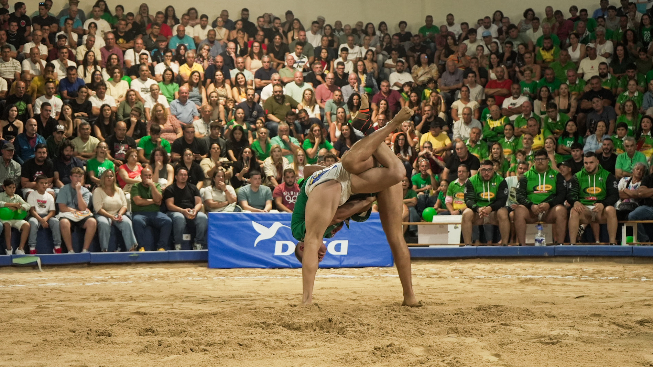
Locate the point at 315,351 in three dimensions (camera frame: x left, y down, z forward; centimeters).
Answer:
(7, 100, 380)

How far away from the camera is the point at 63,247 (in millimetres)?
10195

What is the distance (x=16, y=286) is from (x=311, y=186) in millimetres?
4074

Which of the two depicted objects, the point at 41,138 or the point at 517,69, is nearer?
the point at 41,138

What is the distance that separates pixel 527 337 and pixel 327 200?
1961mm

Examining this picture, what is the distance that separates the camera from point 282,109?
14.1 m

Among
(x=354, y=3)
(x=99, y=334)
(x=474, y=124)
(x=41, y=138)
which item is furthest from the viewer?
(x=354, y=3)

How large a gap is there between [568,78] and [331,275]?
27.7 ft

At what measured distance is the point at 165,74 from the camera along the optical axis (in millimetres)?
13828

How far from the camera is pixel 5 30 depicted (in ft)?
44.9

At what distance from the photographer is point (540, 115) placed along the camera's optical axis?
545 inches

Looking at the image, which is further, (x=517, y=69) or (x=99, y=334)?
(x=517, y=69)

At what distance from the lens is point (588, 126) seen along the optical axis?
12820 mm

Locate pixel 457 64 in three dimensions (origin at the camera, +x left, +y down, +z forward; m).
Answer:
(-3.18, -2.90, 15.55)

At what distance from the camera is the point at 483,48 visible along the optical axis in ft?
50.8

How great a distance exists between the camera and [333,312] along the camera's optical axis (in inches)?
198

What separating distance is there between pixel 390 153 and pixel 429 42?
12201 mm

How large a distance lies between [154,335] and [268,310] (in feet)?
3.79

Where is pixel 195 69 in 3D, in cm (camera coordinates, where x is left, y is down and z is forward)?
(295, -258, 1442)

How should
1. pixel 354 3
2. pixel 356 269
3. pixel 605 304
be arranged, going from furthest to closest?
pixel 354 3
pixel 356 269
pixel 605 304

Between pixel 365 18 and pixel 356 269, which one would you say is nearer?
pixel 356 269

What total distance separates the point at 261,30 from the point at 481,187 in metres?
7.81

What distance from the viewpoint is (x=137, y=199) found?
10.6 meters
